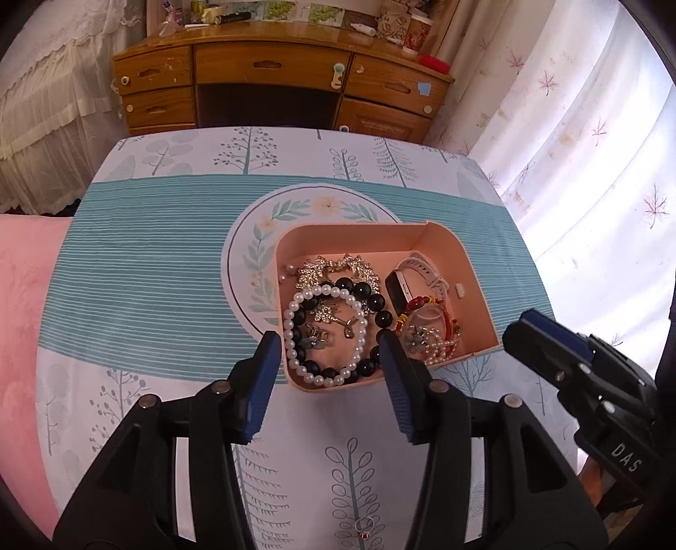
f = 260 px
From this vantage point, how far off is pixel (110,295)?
19.5 centimetres
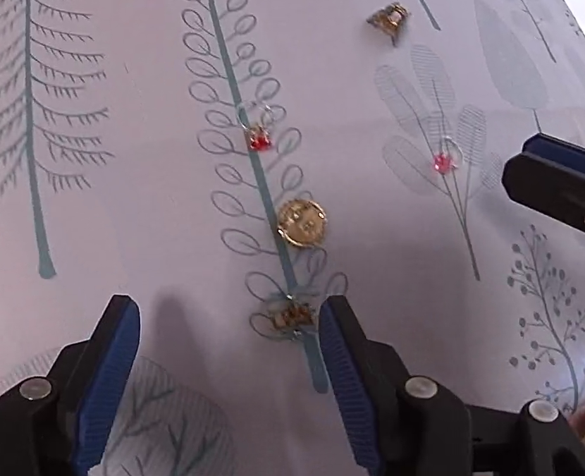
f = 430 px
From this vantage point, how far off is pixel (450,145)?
22.0 centimetres
